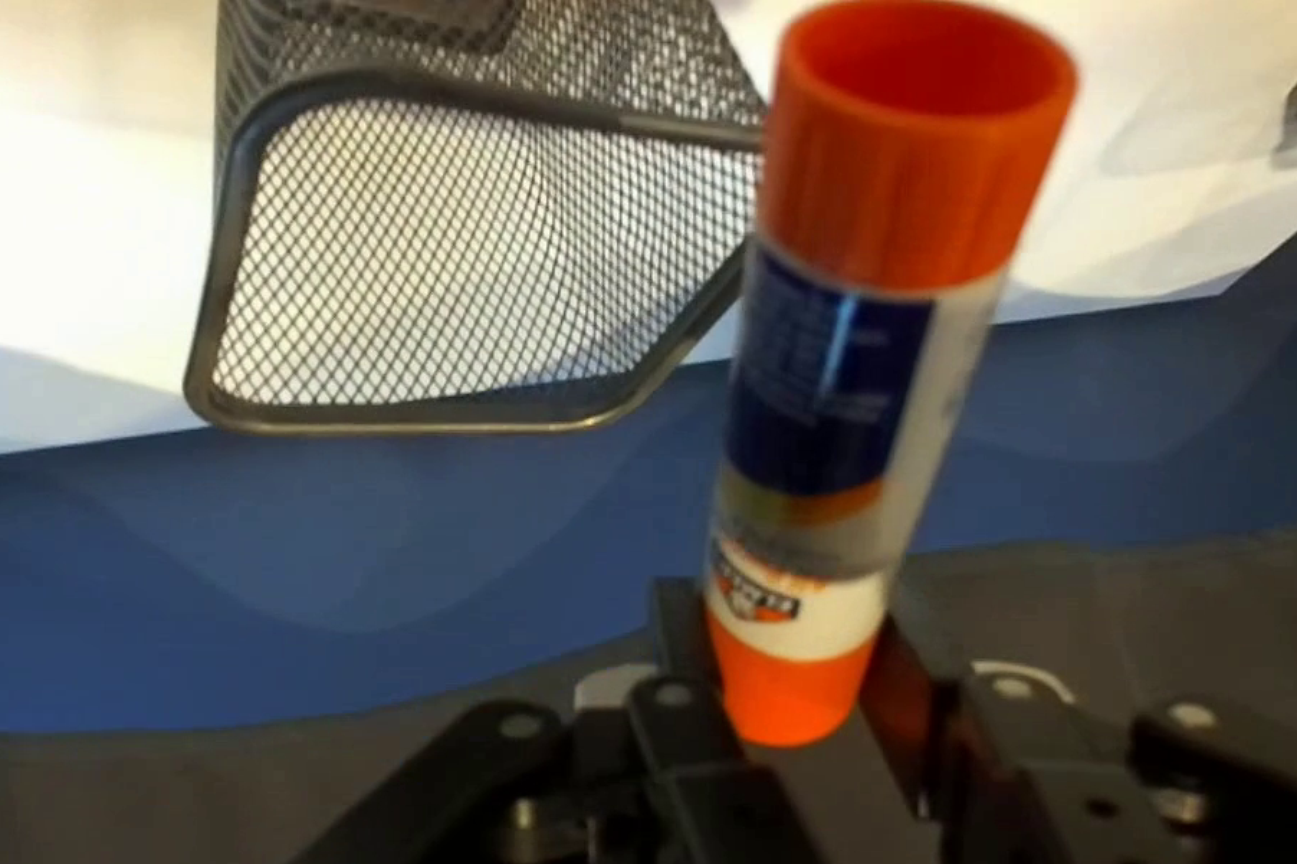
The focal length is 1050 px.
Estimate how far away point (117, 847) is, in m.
0.284
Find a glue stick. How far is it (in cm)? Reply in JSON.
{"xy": [925, 88], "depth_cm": 10.4}
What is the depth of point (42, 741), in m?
0.290
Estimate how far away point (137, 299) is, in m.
0.338
